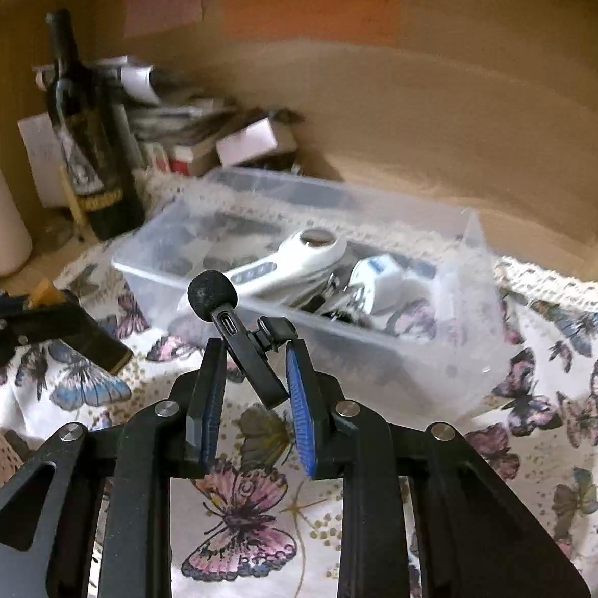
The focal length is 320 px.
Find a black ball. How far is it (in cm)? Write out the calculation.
Location: (211, 290)
Endpoints: (190, 305), (230, 283)
Apparent size = sqrt((230 - 190)**2 + (305 - 283)**2) = 46 px
Actual size ~ 1.9 cm
Depth = focal length * actual size / apparent size = 320 * 1.9 / 46 = 13.2 cm
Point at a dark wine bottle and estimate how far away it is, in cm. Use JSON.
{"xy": [101, 182], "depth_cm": 31.2}
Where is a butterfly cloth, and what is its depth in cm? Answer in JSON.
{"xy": [254, 527], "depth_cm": 13.7}
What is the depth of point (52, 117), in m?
0.262
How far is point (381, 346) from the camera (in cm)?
14.5
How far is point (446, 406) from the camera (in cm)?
15.8
